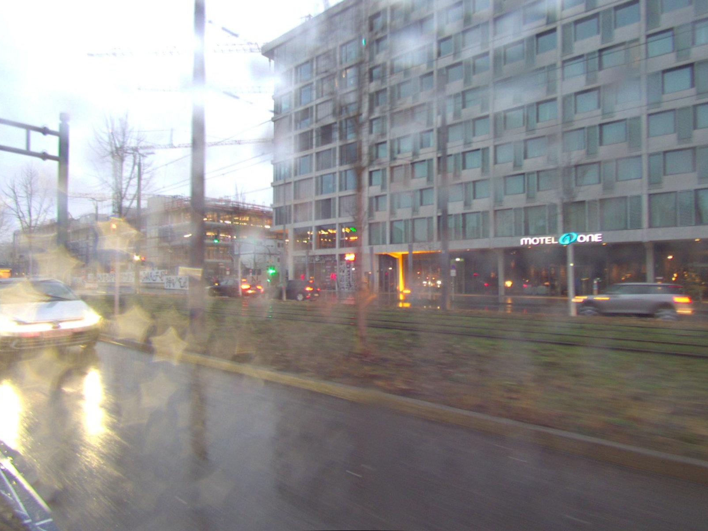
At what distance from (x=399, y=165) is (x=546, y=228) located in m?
32.6

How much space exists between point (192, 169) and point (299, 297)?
1865 cm

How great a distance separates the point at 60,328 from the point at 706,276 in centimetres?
3746

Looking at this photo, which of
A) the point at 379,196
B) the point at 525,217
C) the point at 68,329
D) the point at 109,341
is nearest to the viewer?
the point at 68,329

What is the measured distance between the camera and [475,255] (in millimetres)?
42171

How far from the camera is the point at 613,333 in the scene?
10.1 meters

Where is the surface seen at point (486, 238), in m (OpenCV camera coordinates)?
(11.87, -2.31, 39.27)

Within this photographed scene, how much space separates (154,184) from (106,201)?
1.51m

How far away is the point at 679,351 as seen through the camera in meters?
7.47

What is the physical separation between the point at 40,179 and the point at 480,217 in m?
32.1

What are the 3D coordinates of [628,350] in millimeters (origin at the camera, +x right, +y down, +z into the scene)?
(4775, 1436, 7635)

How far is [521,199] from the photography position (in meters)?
37.2

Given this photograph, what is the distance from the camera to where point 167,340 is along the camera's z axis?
9491mm

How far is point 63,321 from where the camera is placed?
347 inches

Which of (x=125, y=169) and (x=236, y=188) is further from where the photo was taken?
(x=236, y=188)

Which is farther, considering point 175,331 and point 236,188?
point 236,188

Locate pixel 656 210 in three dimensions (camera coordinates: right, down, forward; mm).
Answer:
(21448, -3785, 31111)

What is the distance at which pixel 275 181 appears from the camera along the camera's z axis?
6305 centimetres

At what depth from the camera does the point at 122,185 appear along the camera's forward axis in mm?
13540

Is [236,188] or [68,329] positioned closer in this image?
[68,329]

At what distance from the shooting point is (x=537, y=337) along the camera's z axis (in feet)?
30.3

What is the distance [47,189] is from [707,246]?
132ft

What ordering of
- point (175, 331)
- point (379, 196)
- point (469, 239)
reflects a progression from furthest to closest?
point (379, 196), point (469, 239), point (175, 331)
